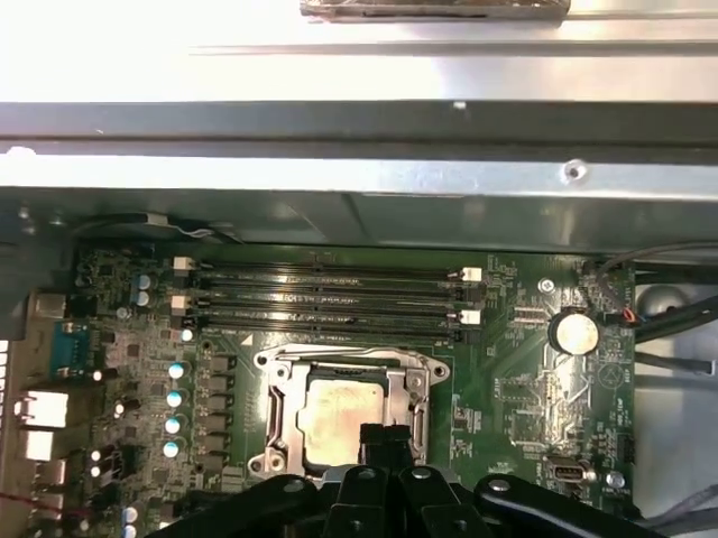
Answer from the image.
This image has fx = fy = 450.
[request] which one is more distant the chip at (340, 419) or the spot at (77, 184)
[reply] the chip at (340, 419)
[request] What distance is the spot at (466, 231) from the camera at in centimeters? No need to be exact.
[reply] Its depth is about 19 centimetres.
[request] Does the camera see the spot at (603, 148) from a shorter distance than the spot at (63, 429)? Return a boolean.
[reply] true
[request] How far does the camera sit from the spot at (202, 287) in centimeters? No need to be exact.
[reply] The depth is 24 centimetres.
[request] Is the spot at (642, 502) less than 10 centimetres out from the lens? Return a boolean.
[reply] false
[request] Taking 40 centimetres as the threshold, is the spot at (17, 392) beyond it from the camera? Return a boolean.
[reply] false
